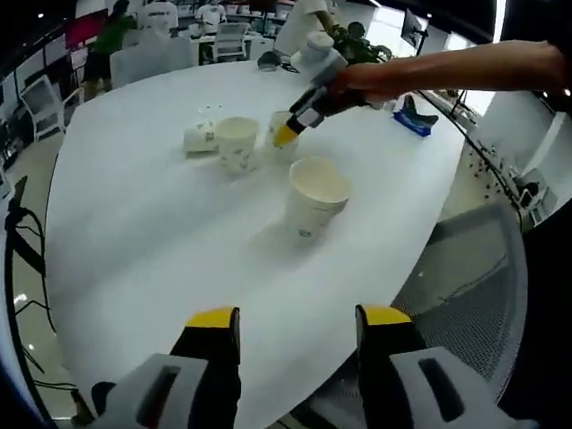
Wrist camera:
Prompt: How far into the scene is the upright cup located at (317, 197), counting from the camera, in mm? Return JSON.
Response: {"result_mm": 221}

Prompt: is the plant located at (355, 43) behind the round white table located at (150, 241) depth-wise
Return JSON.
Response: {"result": true}

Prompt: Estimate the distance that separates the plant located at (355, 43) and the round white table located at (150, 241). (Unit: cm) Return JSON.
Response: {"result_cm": 90.7}

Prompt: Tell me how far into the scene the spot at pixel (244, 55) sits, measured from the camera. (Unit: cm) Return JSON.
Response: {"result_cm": 243.8}

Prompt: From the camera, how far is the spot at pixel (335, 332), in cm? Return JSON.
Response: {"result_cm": 22.3}

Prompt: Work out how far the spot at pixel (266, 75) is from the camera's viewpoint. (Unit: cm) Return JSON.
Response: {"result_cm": 80.8}

